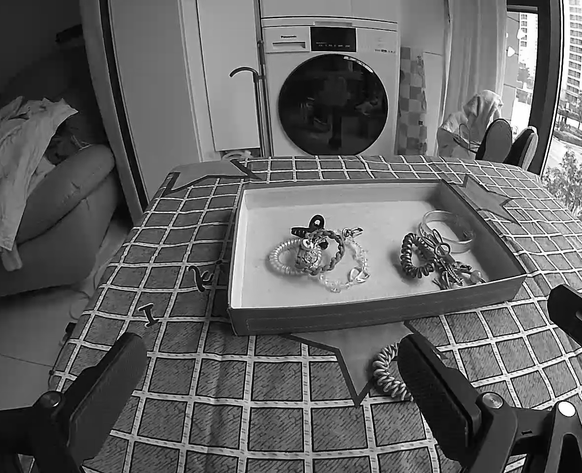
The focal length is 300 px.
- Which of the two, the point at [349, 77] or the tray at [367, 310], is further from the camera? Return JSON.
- {"value": "point at [349, 77]"}
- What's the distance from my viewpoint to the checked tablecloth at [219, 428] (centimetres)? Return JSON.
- {"value_cm": 17.3}
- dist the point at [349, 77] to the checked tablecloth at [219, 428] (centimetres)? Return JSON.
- {"value_cm": 131.8}
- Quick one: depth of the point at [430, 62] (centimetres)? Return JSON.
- {"value_cm": 123.6}
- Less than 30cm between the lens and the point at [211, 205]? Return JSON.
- {"value": false}
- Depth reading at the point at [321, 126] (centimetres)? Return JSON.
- {"value_cm": 129.1}
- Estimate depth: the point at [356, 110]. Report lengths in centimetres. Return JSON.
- {"value_cm": 125.0}
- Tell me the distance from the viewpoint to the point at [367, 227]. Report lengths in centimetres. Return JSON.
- {"value_cm": 36.0}
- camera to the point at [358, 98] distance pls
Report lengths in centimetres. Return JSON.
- {"value_cm": 122.0}
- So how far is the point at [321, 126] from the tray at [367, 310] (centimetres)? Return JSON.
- {"value_cm": 119.6}
